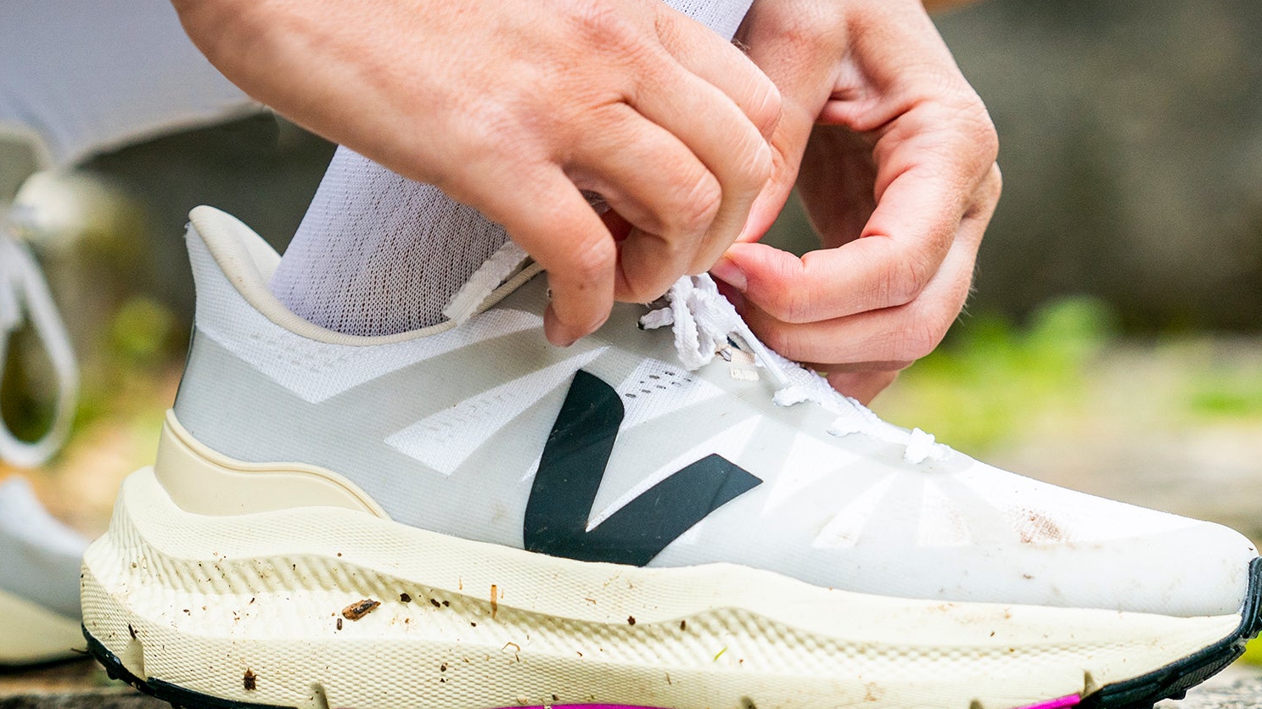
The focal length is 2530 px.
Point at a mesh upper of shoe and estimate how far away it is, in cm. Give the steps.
Location: (676, 414)
Edge pixels: (193, 346), (1245, 583)
Size in pixels = sqrt((1245 - 193)^2 + (583 - 346)^2) = 1078 px
Real size: about 25.8 cm
Distance = focal length * real size / size in pixels = 2530 * 25.8 / 1078 = 60.6 cm
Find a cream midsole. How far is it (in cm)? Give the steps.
Location: (564, 629)
Edge pixels: (81, 587), (1218, 638)
Size in pixels = sqrt((1218 - 81)^2 + (638 - 587)^2) = 1138 px
Real size: about 26.8 cm
Distance = focal length * real size / size in pixels = 2530 * 26.8 / 1138 = 59.6 cm
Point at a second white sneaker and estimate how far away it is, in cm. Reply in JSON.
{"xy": [617, 539], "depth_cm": 59.5}
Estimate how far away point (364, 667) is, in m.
0.598
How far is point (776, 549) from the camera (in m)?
0.590
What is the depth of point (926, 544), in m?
0.587
